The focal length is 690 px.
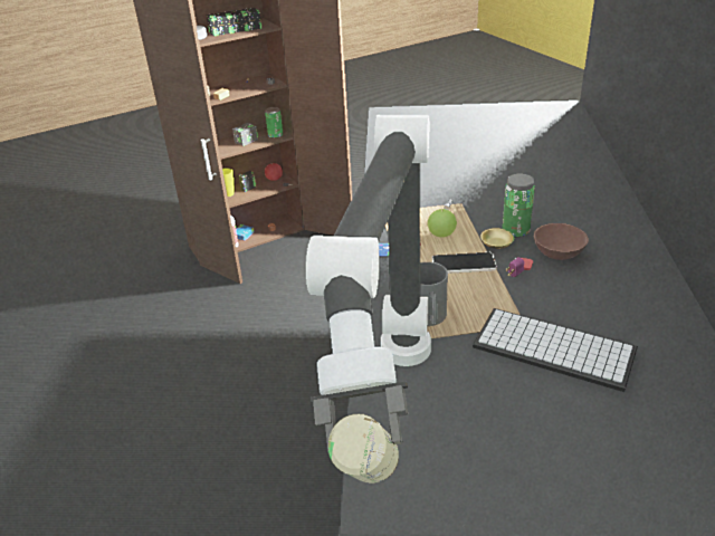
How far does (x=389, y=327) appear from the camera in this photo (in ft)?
4.443

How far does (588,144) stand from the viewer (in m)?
2.174

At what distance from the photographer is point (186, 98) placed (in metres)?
2.609

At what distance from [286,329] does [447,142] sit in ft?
3.316

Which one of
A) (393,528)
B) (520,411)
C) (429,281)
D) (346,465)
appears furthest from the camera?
(429,281)

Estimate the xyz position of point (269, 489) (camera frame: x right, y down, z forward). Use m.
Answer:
(-0.270, 0.684, 2.136)

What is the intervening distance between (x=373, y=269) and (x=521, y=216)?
3.043ft

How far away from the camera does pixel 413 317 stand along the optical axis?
1.341m

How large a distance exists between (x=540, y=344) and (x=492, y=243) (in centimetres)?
39.5

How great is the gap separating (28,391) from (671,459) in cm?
221.7

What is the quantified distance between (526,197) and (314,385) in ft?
3.772

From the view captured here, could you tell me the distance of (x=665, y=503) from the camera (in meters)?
1.112

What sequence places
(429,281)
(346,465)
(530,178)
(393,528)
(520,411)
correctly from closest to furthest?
(346,465), (393,528), (520,411), (429,281), (530,178)

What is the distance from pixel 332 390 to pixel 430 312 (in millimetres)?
670

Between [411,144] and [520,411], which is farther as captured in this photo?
[520,411]

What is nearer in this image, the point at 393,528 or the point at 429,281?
the point at 393,528

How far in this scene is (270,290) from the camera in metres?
2.973

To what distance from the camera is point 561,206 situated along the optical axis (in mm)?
1879

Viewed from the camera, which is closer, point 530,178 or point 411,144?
point 411,144

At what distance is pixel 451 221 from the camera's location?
173.8 cm

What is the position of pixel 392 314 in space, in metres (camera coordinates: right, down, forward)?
(0.068, 0.090, 1.347)

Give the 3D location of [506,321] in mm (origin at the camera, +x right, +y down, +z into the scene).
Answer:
(316, 113, 1469)

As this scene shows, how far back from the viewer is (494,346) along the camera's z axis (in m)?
1.410
